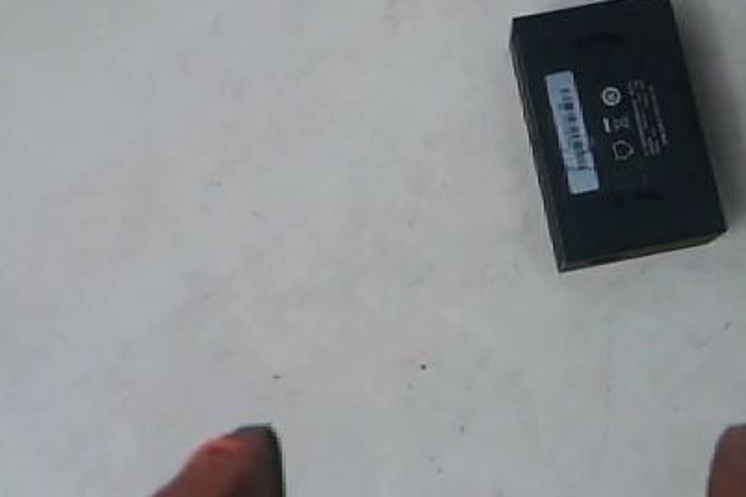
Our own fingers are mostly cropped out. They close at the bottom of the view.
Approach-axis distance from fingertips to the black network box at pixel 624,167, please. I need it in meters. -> 0.177
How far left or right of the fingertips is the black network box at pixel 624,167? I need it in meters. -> right by 0.040
